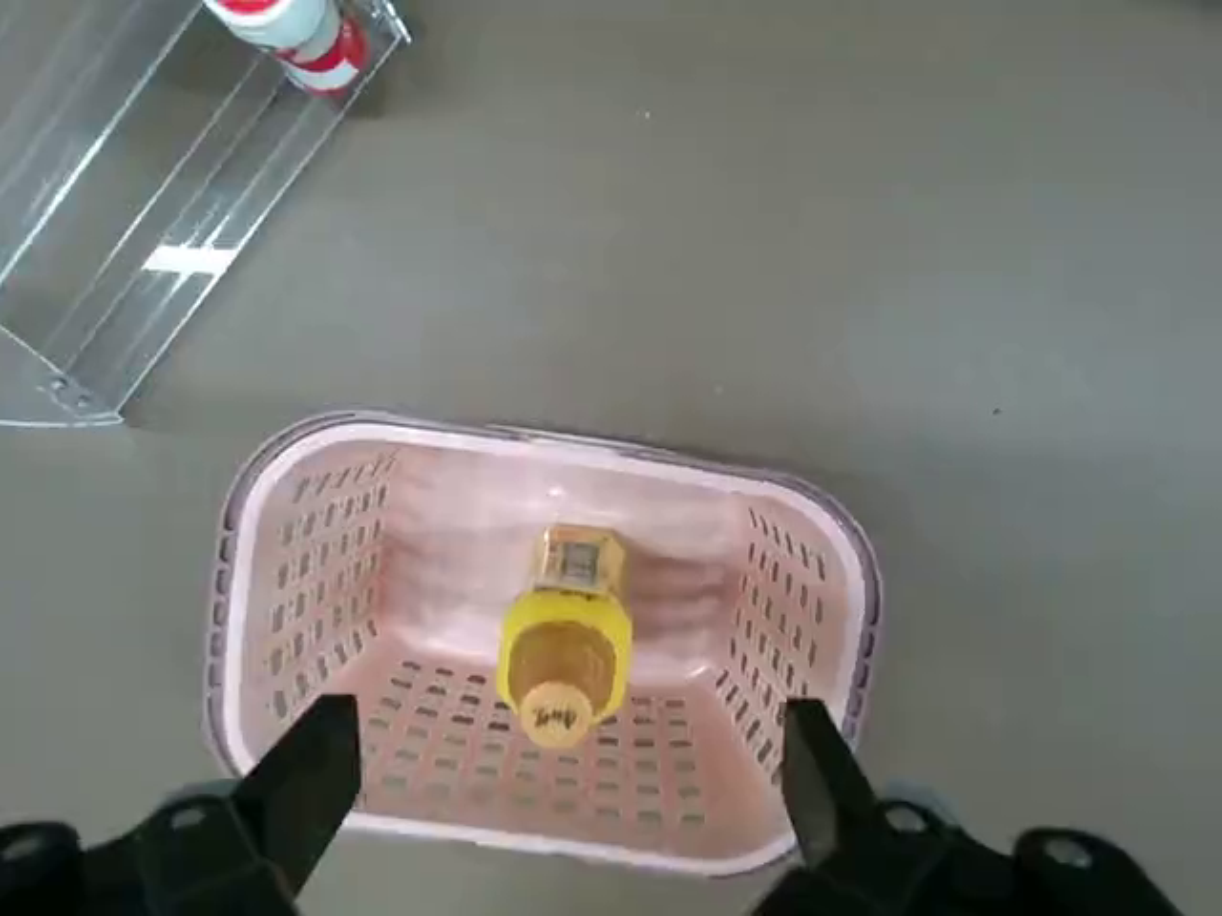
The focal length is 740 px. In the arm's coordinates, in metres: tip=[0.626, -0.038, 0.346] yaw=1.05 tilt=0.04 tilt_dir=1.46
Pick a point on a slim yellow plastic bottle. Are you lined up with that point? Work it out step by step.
Slim yellow plastic bottle: pixel (566, 638)
Spot straight below the gripper: (590, 488)
Gap right in the picture ≈ -0.009 m
Gap up in the picture ≈ -0.041 m
Picture right, in the arm's axes = (cos(yaw), sin(yaw)) = (cos(1.05), sin(1.05)) = (0.498, 0.867)
Picture up, in the arm's axes = (-sin(yaw), cos(yaw)) = (-0.867, 0.498)
Move = gap right * picture right + gap up * picture up = -0.009 * (0.498, 0.867) + (-0.041) * (-0.867, 0.498) = (0.031, -0.028) m
Goal = tip + move = (0.626, -0.038) + (0.031, -0.028) = (0.657, -0.066) m
Length of the move = sqrt(0.031^2 + (-0.028)^2) = 0.042 m
Lined up (within 0.02 m)? 0.042 >= 0.02, so no
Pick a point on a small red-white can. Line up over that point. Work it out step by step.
Small red-white can: pixel (316, 39)
Spot straight below the gripper: (590, 488)
Gap right in the picture ≈ -0.139 m
Gap up in the picture ≈ 0.248 m
Picture right, in the arm's axes = (cos(yaw), sin(yaw)) = (cos(1.05), sin(1.05)) = (0.498, 0.867)
Picture up, in the arm's axes = (-sin(yaw), cos(yaw)) = (-0.867, 0.498)
Move = gap right * picture right + gap up * picture up = -0.139 * (0.498, 0.867) + 0.248 * (-0.867, 0.498) = (-0.284, 0.003) m
Goal = tip + move = (0.626, -0.038) + (-0.284, 0.003) = (0.342, -0.035) m
Length of the move = sqrt((-0.284)^2 + 0.003^2) = 0.284 m
Lined up before moving (within 0.02 m)? 0.284 >= 0.02, so no
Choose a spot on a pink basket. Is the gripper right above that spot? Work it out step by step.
Pink basket: pixel (379, 535)
Spot straight below the gripper: (590, 488)
Gap right in the picture ≈ -0.137 m
Gap up in the picture ≈ -0.027 m
Picture right, in the arm's axes = (cos(yaw), sin(yaw)) = (cos(1.05), sin(1.05)) = (0.498, 0.867)
Picture up, in the arm's axes = (-sin(yaw), cos(yaw)) = (-0.867, 0.498)
Move = gap right * picture right + gap up * picture up = -0.137 * (0.498, 0.867) + (-0.027) * (-0.867, 0.498) = (-0.045, -0.132) m
Goal = tip + move = (0.626, -0.038) + (-0.045, -0.132) = (0.581, -0.170) m
Length of the move = sqrt((-0.045)^2 + (-0.132)^2) = 0.139 m
Lined up (within 0.02 m)? 0.139 >= 0.02, so no
